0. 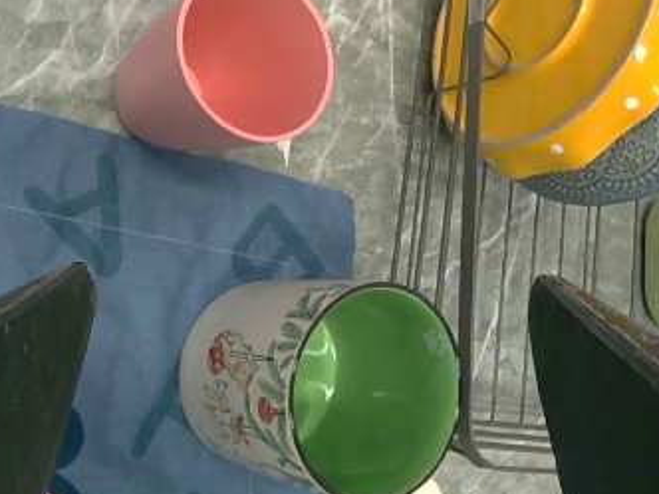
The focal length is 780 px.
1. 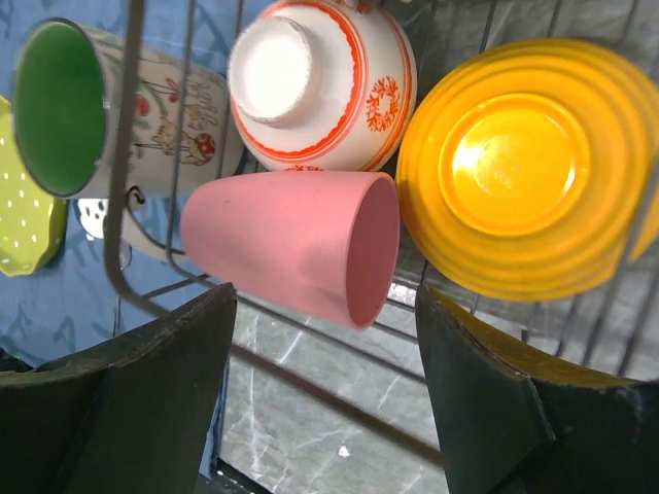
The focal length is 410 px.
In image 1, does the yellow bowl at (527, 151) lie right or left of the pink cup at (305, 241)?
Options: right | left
right
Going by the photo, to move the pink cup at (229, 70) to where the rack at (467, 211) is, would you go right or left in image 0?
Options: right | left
right
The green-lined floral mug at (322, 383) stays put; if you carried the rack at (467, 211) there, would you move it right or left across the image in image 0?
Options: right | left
left
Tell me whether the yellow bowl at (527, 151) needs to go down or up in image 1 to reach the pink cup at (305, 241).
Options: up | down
down
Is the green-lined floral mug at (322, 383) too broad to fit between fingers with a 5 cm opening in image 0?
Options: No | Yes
Yes
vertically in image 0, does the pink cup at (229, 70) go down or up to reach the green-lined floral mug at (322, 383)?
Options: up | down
down
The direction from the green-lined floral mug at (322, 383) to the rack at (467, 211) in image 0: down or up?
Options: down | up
up
